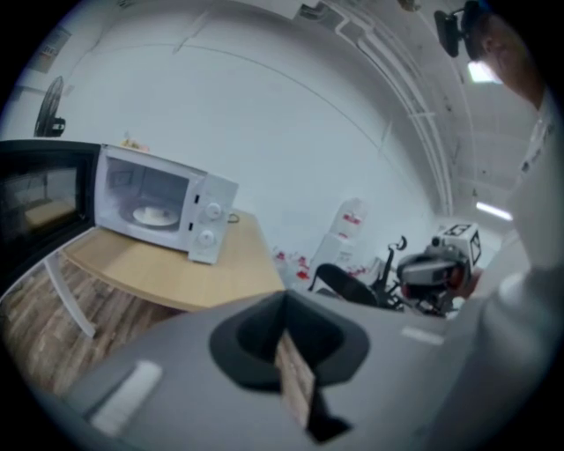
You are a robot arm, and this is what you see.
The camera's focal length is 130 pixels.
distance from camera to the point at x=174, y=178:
45.1 cm.
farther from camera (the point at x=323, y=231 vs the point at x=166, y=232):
The point at x=323, y=231.
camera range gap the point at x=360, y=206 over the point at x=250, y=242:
71.6 cm.
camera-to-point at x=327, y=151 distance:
118.5 cm.
